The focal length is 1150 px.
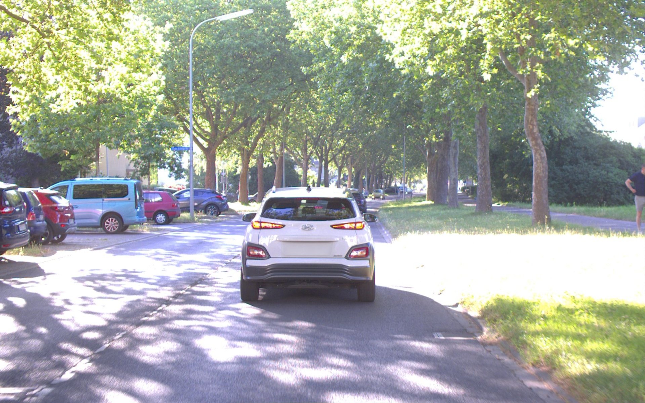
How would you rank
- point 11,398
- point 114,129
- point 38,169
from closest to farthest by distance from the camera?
point 11,398 < point 114,129 < point 38,169

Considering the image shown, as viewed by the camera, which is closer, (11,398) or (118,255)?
(11,398)

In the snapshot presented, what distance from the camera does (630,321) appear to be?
37.4ft

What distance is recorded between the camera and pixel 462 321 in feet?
44.5

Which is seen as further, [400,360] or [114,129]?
[114,129]

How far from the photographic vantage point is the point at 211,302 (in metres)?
15.6

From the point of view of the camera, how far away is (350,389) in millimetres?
8870

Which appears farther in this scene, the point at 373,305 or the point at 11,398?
the point at 373,305

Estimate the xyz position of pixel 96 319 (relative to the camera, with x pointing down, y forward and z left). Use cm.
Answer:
(145, 1373, 267)

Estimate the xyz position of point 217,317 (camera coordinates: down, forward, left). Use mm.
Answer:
(1435, 13850, 1240)

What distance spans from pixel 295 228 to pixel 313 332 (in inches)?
94.1

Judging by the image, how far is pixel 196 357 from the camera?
1031 centimetres

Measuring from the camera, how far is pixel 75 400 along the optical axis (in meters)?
8.37

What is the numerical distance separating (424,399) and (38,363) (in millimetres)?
3756

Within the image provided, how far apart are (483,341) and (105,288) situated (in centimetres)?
789

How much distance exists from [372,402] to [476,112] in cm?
3572

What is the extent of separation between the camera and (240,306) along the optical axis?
15.0 metres

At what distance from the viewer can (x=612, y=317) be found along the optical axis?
1166 centimetres

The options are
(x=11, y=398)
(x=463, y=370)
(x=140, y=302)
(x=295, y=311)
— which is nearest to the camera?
(x=11, y=398)

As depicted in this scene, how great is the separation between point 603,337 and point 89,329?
5.59 m

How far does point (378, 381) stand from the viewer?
9157 millimetres

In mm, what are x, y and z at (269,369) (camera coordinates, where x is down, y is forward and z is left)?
(1448, 9739, 425)

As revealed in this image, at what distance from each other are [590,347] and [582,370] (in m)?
1.02
